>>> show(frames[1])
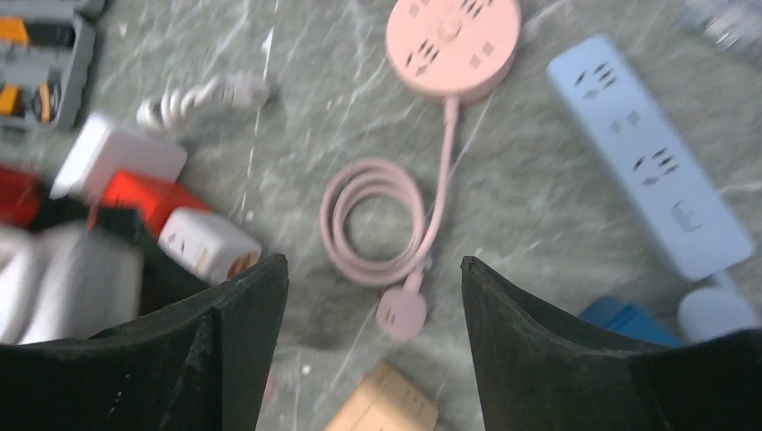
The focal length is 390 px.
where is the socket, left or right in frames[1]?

right

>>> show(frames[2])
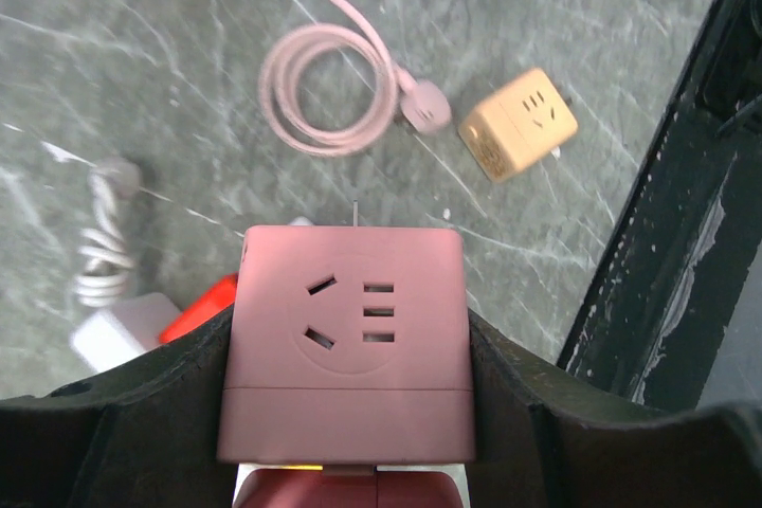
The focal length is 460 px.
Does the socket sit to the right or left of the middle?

right

